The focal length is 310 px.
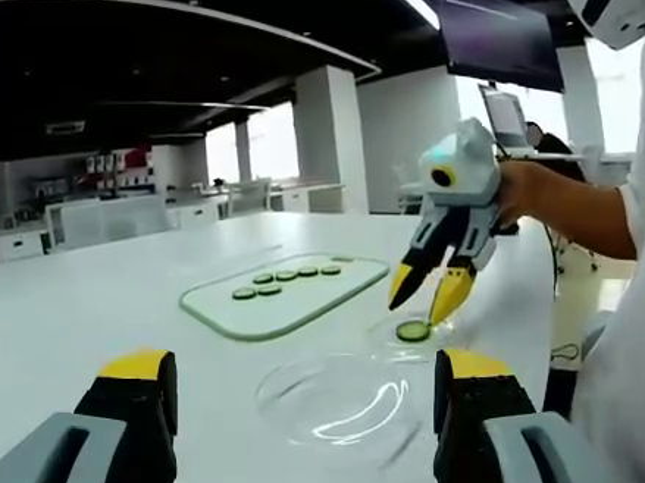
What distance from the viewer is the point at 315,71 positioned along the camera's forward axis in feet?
14.30

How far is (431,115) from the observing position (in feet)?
14.97

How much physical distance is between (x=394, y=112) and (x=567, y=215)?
526.8 centimetres

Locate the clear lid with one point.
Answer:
(338, 401)

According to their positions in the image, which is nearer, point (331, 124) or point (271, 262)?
point (271, 262)

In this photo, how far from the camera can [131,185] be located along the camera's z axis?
16.452 ft

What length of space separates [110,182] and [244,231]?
5469mm

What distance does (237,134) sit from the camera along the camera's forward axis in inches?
219.78

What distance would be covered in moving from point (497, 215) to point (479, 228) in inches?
0.96

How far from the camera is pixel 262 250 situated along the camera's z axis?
2.287 feet

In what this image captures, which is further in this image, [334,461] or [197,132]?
[197,132]

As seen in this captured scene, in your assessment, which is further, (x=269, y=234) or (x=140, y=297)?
(x=269, y=234)

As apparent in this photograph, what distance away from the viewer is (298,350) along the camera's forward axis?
0.924ft

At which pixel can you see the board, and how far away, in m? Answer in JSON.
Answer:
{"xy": [219, 307], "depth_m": 0.372}

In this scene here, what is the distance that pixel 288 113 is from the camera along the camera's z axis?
532.6cm

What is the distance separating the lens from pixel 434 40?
11.934 feet

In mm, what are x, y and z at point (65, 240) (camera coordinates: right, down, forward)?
(-908, 29, 829)

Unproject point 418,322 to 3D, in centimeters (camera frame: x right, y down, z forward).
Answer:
(9.7, 8.4, 30.0)

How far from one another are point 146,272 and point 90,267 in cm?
19.5
